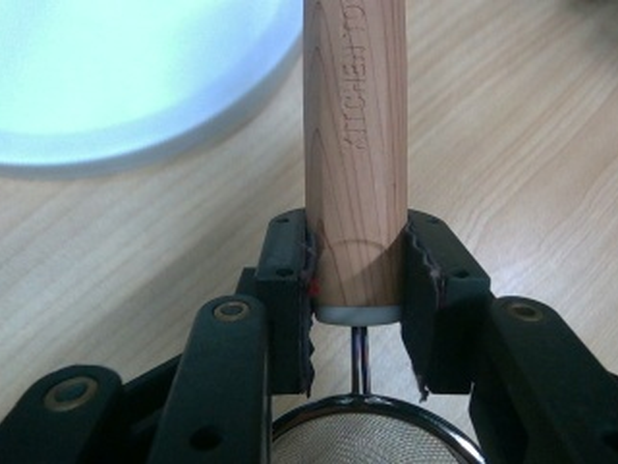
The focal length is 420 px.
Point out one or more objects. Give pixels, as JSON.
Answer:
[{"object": "small mesh strainer", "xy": [375, 439]}]

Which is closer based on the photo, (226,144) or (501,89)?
(226,144)

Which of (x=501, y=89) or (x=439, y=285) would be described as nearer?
(x=439, y=285)

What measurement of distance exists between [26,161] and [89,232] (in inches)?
1.22

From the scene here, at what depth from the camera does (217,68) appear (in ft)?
0.526

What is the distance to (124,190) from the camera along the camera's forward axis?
156 millimetres

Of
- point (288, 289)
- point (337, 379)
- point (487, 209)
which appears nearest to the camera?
point (288, 289)

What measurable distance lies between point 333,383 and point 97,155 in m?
0.115

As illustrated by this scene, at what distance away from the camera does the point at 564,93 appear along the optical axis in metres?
0.190

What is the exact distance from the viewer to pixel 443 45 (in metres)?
0.188

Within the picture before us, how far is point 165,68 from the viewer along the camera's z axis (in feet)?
0.519

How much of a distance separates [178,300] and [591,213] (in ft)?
0.567

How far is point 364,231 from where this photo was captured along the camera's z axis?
84mm

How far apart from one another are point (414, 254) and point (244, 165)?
0.096 metres

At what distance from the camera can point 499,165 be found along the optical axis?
17.7cm

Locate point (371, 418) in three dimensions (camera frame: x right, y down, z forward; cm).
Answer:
(1.2, 3.7, 8.2)

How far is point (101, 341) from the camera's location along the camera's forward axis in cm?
14.3

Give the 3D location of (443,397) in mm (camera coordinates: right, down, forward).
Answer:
(48, 59, 147)
